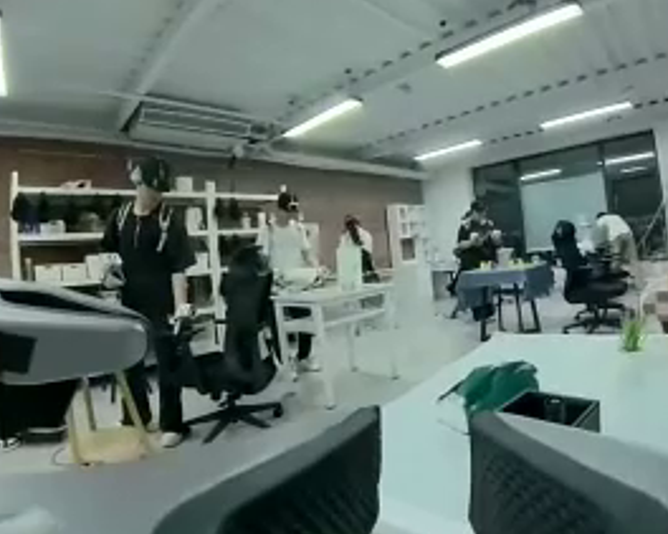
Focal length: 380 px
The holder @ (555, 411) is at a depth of 0.32 metres.
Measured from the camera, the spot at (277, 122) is 4.59 metres away.
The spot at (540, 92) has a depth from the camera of 3.82 metres.
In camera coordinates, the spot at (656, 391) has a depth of 0.48 metres.
